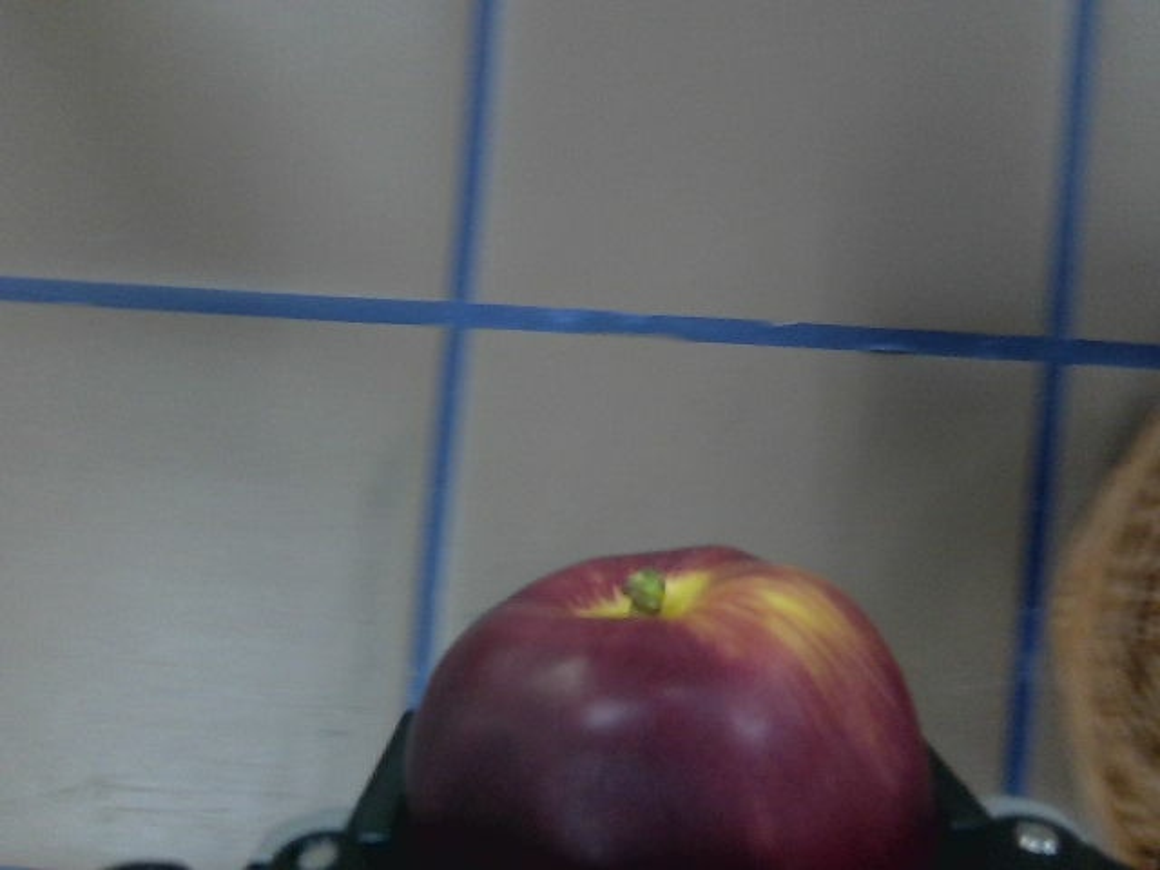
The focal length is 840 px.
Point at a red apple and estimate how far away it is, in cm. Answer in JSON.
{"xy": [727, 724], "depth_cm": 12.2}
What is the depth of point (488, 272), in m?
0.336
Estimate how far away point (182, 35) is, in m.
0.332
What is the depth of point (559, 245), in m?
0.336
